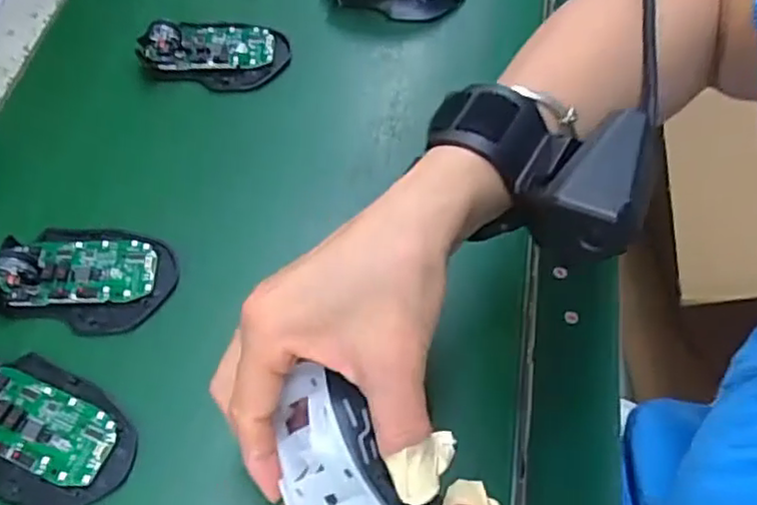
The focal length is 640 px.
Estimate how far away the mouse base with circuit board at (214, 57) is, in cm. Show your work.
Endpoints: (136, 55), (291, 59)
True size ~ 12.1 cm
Size in pixels = sqrt((291 - 136)**2 + (59 - 55)**2) = 155 px
Depth = focal length * true size / size in pixels = 640 * 12.1 / 155 = 50.0 cm
